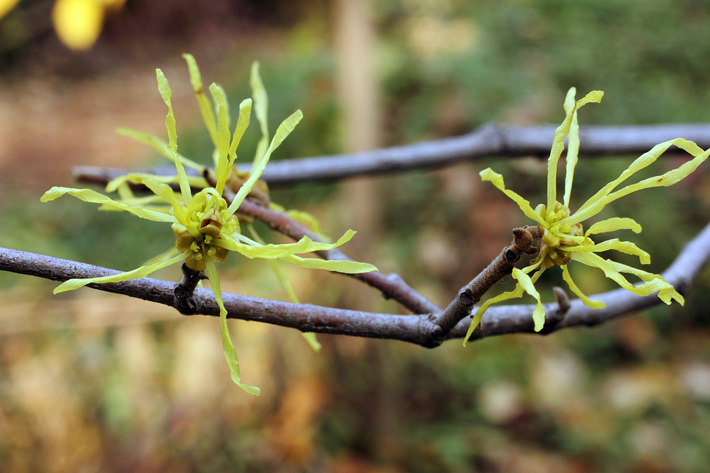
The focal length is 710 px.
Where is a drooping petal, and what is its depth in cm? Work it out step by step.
Location: (120, 276)
Edge pixels: (53, 291), (186, 256)
Span in pixels = sqrt((186 - 53)**2 + (291 - 256)**2) = 138 px
Actual span ~ 1.4 cm
Depth = focal length * actual span / span in pixels = 710 * 1.4 / 138 = 7.2 cm
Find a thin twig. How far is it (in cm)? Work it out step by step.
Location: (481, 284)
Edge pixels: (431, 338), (530, 233)
Span in pixels = sqrt((530 - 431)**2 + (338 - 233)**2) = 144 px
Actual span ~ 1.6 cm
Depth = focal length * actual span / span in pixels = 710 * 1.6 / 144 = 7.9 cm
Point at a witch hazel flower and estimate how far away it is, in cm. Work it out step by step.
Location: (209, 205)
Edge pixels: (157, 69), (257, 393)
Span in pixels = sqrt((257 - 157)**2 + (393 - 69)**2) = 339 px
Actual span ~ 3.7 cm
Depth = focal length * actual span / span in pixels = 710 * 3.7 / 339 = 7.7 cm
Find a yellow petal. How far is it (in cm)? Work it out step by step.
Location: (225, 330)
Edge pixels: (206, 258), (248, 393)
Span in pixels = sqrt((248 - 206)**2 + (393 - 258)**2) = 141 px
Actual span ~ 1.6 cm
Depth = focal length * actual span / span in pixels = 710 * 1.6 / 141 = 8.1 cm
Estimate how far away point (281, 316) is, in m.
0.086
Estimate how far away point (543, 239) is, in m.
0.077
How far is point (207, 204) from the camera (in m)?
0.079
